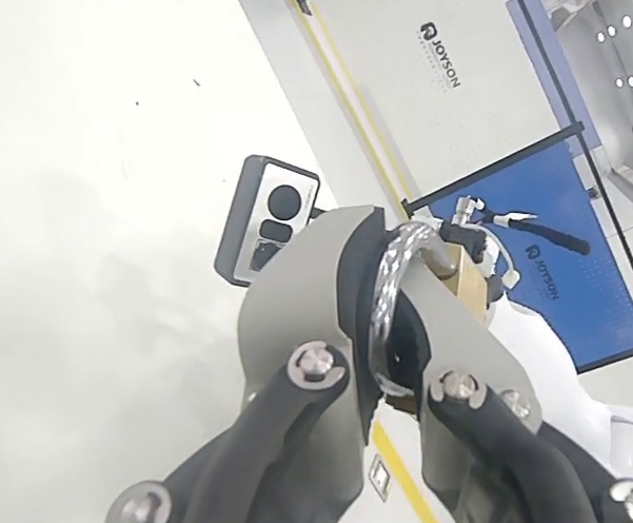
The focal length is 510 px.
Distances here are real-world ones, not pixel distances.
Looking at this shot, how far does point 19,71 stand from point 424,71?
112.93 inches

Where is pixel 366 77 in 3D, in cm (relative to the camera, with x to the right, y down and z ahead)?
(29.8, -111.5, 304.8)

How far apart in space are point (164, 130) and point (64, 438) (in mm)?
260

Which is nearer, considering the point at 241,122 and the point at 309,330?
the point at 309,330

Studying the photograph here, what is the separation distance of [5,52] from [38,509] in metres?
0.264

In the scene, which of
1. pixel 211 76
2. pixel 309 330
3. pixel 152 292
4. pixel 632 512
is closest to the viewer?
pixel 632 512

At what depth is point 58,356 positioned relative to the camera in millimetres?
286

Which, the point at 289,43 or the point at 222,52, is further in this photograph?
the point at 289,43

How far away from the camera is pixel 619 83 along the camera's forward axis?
6.150 meters

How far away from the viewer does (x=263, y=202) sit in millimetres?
257

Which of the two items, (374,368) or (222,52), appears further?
(222,52)

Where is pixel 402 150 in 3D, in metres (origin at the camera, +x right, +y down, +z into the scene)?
(0.542, -0.701, 3.142)

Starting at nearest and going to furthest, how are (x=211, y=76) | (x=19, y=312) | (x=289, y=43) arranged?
(x=19, y=312) < (x=211, y=76) < (x=289, y=43)

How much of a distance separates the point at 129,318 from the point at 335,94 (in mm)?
2904

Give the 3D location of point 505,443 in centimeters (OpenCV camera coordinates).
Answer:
(3.1, 3.0, 7.9)

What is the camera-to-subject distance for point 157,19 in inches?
19.26

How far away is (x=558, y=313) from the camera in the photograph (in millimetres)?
3064

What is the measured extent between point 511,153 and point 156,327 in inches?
115.39

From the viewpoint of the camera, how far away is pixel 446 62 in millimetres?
2832

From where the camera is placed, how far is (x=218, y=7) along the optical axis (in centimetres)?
60.2

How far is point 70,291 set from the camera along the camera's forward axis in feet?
1.013

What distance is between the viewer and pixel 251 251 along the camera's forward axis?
10.23 inches

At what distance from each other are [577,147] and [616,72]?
14.764 feet
